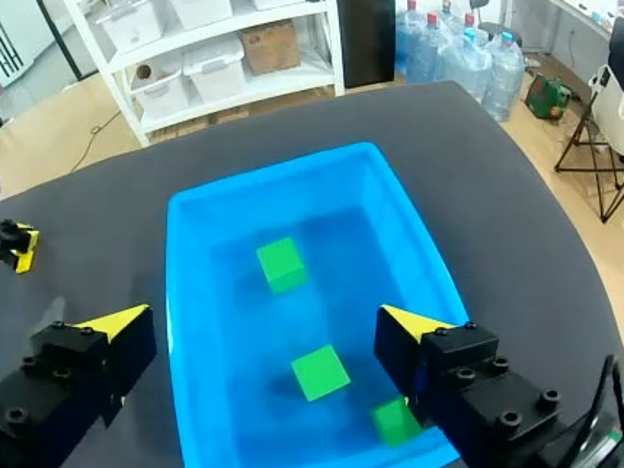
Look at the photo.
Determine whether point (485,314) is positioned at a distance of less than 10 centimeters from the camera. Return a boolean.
false
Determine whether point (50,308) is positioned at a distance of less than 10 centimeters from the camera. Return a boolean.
false
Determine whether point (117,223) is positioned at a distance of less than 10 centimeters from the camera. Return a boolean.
false
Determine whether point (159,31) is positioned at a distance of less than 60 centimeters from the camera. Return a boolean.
false
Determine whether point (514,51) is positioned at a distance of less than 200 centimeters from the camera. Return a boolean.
true
